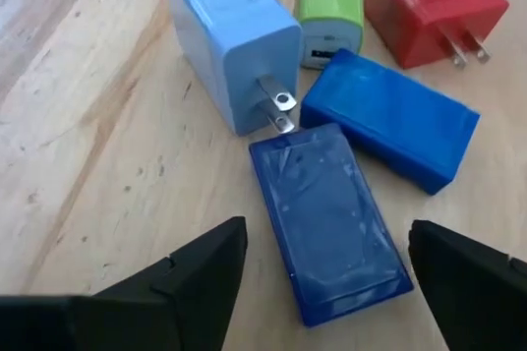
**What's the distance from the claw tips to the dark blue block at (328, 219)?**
About 1.2 centimetres.

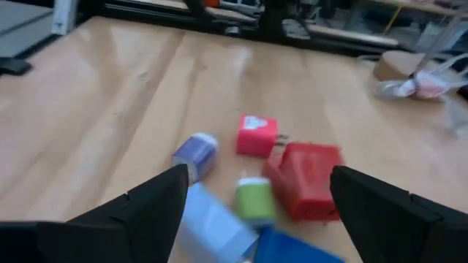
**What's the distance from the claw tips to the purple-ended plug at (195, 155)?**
About 10.7 centimetres.

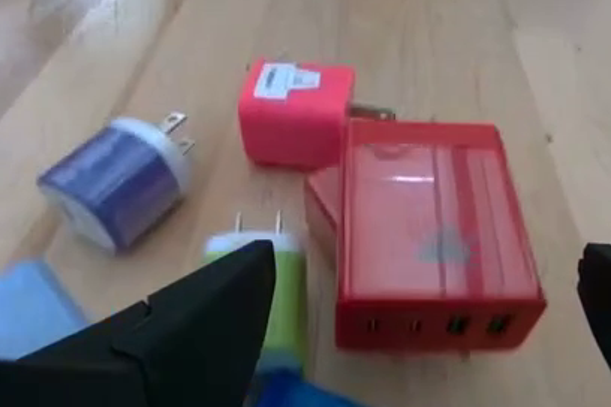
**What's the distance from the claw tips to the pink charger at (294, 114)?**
About 8.6 centimetres.

